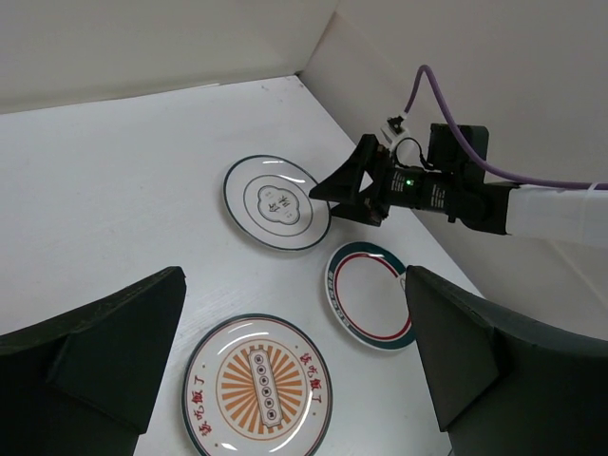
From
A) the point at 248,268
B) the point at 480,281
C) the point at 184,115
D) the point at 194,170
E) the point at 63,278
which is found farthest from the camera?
the point at 480,281

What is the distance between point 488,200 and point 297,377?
0.311m

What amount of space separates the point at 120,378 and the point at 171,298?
4.0 centimetres

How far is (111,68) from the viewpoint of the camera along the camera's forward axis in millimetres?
532

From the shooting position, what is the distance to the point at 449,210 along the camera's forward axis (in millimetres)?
463

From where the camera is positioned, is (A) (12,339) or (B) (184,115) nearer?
(A) (12,339)

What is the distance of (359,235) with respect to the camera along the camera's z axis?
640 millimetres

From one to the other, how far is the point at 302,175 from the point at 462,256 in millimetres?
373

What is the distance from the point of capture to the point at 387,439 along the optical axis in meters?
0.471

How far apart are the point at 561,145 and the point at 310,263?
0.433 metres

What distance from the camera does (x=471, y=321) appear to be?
0.089m

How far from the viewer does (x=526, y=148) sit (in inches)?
23.99

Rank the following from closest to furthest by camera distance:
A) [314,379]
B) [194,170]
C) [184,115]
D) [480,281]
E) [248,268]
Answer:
[314,379] < [248,268] < [194,170] < [184,115] < [480,281]

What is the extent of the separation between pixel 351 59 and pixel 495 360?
31.27 inches

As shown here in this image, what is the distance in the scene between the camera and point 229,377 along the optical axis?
0.423 meters

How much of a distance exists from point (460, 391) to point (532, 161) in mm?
633

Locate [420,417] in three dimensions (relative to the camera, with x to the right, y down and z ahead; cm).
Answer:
(15.7, 25.4, 50.9)

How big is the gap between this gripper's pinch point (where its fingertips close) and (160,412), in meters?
0.320

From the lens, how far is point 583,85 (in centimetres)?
52.7

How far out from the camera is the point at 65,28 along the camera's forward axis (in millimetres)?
448

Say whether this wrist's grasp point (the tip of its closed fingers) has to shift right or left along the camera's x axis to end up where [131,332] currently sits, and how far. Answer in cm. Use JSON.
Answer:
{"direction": "left", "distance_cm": 4.4}

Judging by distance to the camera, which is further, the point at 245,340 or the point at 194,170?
the point at 194,170

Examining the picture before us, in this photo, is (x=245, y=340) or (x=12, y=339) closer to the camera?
(x=12, y=339)

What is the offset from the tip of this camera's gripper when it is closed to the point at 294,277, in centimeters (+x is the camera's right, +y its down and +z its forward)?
(-1.1, 4.8, 38.7)

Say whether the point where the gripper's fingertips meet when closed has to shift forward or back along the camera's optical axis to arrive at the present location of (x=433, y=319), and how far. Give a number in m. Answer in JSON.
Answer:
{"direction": "back", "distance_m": 0.033}

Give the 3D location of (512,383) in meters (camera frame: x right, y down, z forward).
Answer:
(0.040, 0.029, 0.072)

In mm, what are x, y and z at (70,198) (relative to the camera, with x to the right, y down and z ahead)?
(-292, -44, 455)
